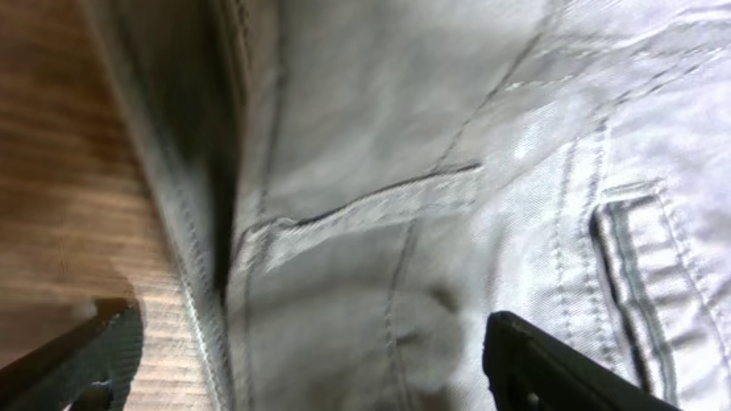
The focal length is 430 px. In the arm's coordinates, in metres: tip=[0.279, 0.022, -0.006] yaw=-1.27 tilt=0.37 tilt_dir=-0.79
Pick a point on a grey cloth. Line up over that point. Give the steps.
Grey cloth: at (474, 96)
Spot straight below the gripper: (292, 294)
Error right in the picture: about 0.048 m
Error up in the picture: about 0.048 m
Picture right, in the arm's axes = (cos(yaw), sin(yaw)) = (cos(-1.27), sin(-1.27)) = (0.296, -0.955)
Picture up, in the arm's axes = (-sin(yaw), cos(yaw)) = (0.955, 0.296)
Move = error right * picture right + error up * picture up = 0.048 * (0.296, -0.955) + 0.048 * (0.955, 0.296) = (0.060, -0.032) m
New position = tip + move = (0.279, 0.022) + (0.060, -0.032) = (0.339, -0.010) m
Length of the move = sqrt(0.060^2 + (-0.032)^2) = 0.068 m
Lined up to begin with (within 0.02 m)? 0.068 >= 0.02, so no
